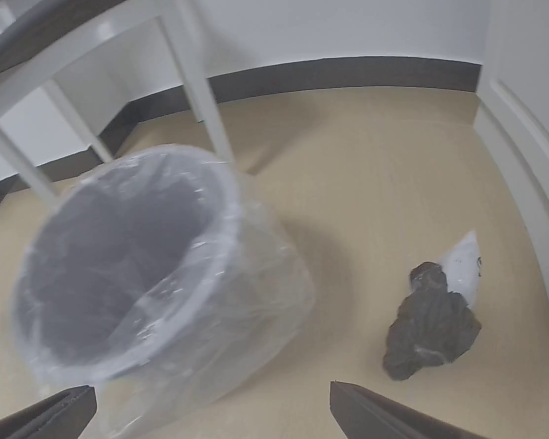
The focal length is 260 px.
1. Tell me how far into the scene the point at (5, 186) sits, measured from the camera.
~0.811 metres
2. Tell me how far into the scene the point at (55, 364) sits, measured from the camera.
~0.108 metres
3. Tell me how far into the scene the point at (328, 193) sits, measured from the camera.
~0.501 metres
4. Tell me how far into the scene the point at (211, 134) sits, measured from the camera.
~0.441 metres
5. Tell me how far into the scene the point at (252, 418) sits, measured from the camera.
~0.268 metres
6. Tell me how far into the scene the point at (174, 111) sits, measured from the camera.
~0.858 metres
